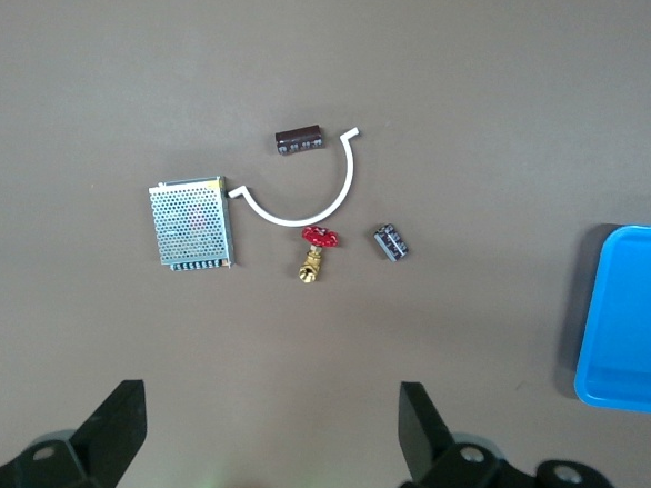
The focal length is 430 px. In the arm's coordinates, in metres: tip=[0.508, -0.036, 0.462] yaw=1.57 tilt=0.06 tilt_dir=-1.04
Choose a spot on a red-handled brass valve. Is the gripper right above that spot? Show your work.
Red-handled brass valve: pixel (316, 251)
Going straight down, the gripper lands at: (309, 248)
Error right in the picture: about 0.009 m
Error up in the picture: about -0.005 m
Picture right, in the arm's axes = (cos(yaw), sin(yaw)) = (cos(1.57), sin(1.57)) = (0.001, 1.000)
Picture up, in the arm's axes = (-sin(yaw), cos(yaw)) = (-1.000, 0.001)
Move = error right * picture right + error up * picture up = 0.009 * (0.001, 1.000) + (-0.005) * (-1.000, 0.001) = (0.005, 0.009) m
Target = tip + move = (0.508, -0.036) + (0.005, 0.009) = (0.513, -0.027) m
Distance to move = sqrt(0.005^2 + 0.009^2) = 0.010 m
Lined up (within 0.02 m)? 0.010 < 0.02, so yes
